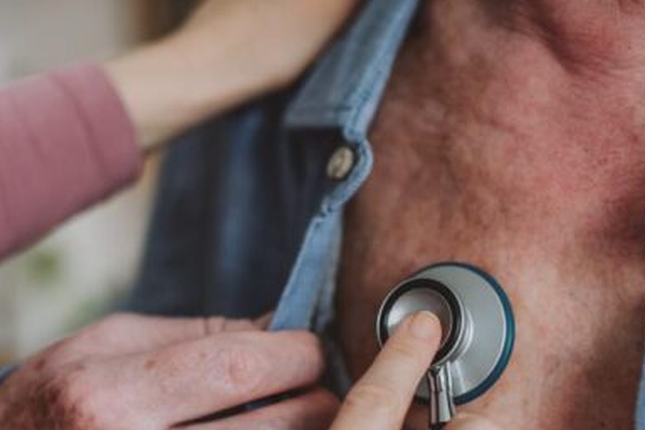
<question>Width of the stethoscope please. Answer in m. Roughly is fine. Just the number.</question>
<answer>0.05</answer>
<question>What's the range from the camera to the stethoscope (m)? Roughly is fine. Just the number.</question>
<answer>0.39</answer>
